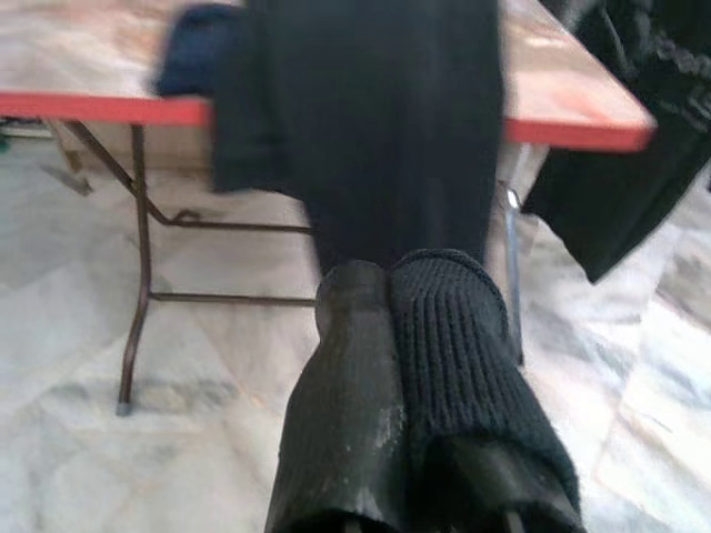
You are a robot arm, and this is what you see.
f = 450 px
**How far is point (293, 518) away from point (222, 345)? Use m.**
Approx. 0.980 m

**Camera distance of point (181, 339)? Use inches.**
Approx. 39.6 in

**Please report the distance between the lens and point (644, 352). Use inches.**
Approx. 41.0 in

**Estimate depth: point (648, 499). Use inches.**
Approx. 32.2 in

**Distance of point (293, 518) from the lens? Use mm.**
Approx. 73 mm

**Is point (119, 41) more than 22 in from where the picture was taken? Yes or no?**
No

